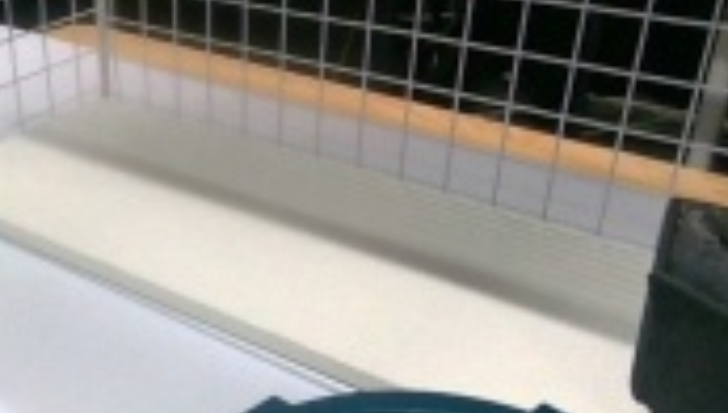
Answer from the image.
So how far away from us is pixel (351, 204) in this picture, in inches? 18.5 inches
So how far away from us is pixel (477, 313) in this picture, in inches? 15.4 inches
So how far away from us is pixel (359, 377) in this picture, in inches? 13.9 inches
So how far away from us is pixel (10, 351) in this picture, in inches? 14.2 inches
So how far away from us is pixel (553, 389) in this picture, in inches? 13.8 inches
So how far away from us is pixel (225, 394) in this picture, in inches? 13.8 inches
